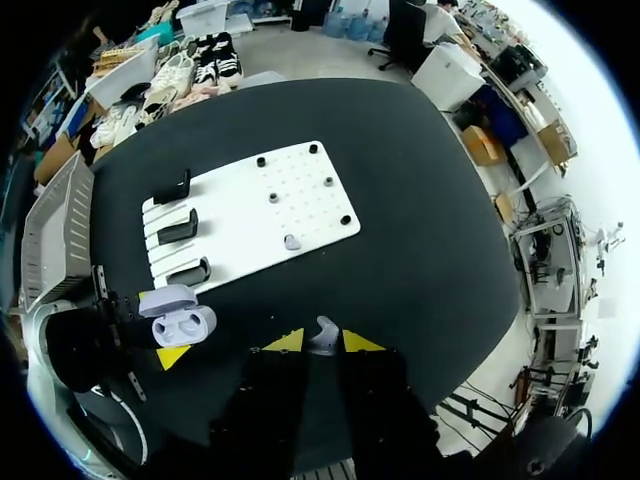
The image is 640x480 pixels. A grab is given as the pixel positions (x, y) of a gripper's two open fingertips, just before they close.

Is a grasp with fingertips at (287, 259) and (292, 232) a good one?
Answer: Yes

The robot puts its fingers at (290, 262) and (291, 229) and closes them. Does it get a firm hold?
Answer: Yes

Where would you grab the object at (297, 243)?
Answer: [[277, 241], [307, 250]]

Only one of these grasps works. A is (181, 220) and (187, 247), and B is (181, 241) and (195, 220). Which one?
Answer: A

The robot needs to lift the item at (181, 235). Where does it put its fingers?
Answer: [[180, 219], [187, 248]]

